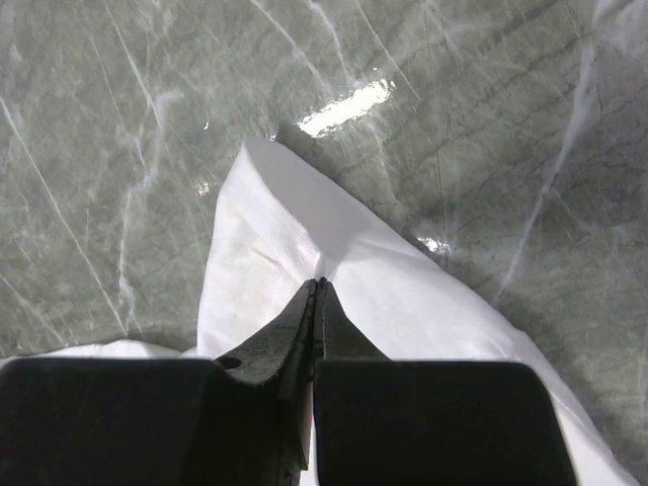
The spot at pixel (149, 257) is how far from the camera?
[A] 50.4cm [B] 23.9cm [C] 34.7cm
B
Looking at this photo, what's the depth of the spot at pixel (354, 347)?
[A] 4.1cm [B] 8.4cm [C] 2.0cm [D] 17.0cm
B
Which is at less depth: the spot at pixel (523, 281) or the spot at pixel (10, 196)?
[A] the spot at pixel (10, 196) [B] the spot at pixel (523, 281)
B
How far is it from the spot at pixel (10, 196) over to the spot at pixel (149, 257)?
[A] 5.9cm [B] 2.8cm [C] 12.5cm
C
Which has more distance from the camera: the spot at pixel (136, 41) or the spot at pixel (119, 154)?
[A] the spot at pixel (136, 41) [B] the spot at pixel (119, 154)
B
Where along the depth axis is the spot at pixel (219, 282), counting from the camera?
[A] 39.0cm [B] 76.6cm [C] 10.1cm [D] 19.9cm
D
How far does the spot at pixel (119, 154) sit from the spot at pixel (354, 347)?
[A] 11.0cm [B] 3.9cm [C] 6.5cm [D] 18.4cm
D
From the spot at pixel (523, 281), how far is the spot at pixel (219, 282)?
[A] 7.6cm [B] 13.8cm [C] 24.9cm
B
